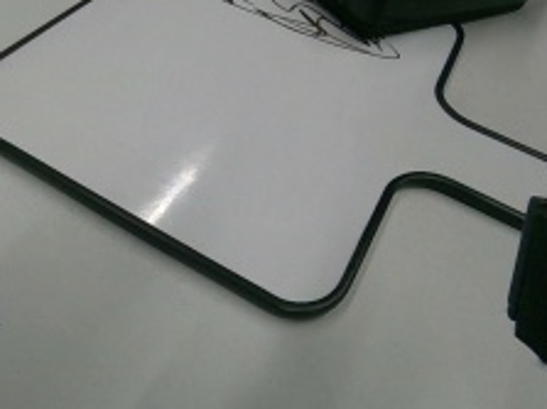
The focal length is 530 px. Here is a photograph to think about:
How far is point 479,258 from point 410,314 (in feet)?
0.124

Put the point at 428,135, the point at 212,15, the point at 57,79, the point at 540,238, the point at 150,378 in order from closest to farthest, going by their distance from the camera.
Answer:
the point at 540,238, the point at 150,378, the point at 57,79, the point at 428,135, the point at 212,15

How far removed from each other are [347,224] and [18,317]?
0.364 feet

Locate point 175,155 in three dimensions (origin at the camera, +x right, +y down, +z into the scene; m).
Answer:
(-0.037, -0.018, 0.194)

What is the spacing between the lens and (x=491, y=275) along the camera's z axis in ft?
0.634

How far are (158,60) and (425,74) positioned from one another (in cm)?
12.3

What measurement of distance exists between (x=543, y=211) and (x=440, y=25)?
222 mm

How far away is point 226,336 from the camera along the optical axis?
0.520ft

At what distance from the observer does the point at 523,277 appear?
9.1 cm

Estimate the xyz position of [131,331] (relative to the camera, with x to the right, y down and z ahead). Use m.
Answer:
(-0.042, 0.037, 0.153)

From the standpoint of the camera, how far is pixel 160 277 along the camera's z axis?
0.541 ft

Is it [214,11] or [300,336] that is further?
[214,11]

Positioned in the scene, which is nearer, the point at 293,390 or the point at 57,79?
the point at 293,390

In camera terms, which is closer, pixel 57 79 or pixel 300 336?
pixel 300 336

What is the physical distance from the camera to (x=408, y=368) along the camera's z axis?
0.165 metres

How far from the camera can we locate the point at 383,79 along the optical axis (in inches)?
9.66

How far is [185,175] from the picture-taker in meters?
0.189

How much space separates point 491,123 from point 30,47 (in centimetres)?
20.3

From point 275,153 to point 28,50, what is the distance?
0.115m

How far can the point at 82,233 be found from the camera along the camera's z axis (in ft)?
0.551

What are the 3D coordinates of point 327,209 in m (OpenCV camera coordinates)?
(0.018, 0.002, 0.193)

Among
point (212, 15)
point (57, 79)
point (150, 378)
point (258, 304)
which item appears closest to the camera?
point (150, 378)

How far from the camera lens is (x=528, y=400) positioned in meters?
0.168
